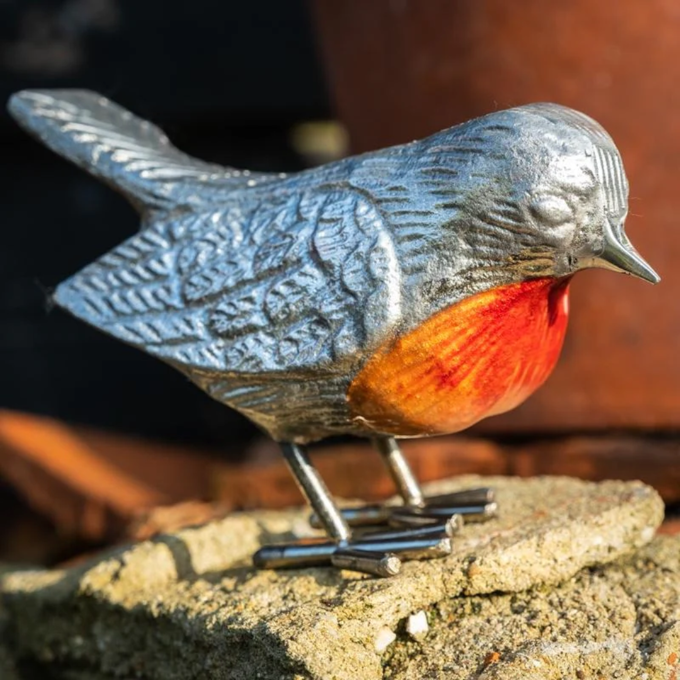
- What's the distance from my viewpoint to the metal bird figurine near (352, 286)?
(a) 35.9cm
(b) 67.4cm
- a
